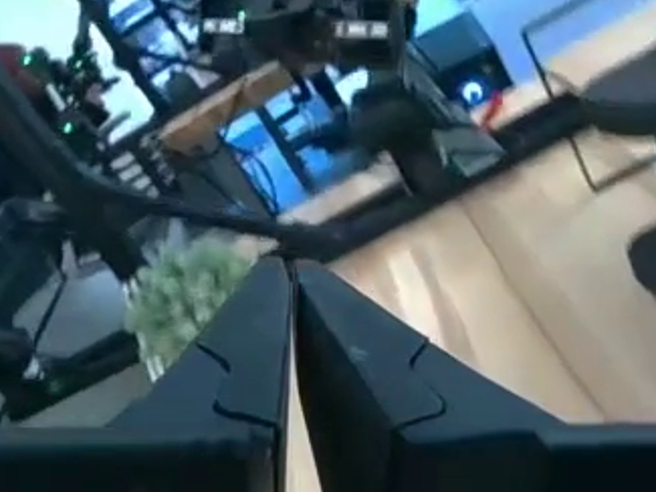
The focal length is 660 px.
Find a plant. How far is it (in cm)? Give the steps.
Position in the image: (184, 287)
Opposite edges: (140, 339), (219, 240)
Size in pixels = √((219 − 140)² + (339 − 240)²) = 127 px
Real size ≈ 13.1 cm
Distance = focal length × real size / size in pixels = 660 × 13.1 / 127 = 68.1 cm
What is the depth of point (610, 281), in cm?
52.8
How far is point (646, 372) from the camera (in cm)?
44.6
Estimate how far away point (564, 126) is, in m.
0.725
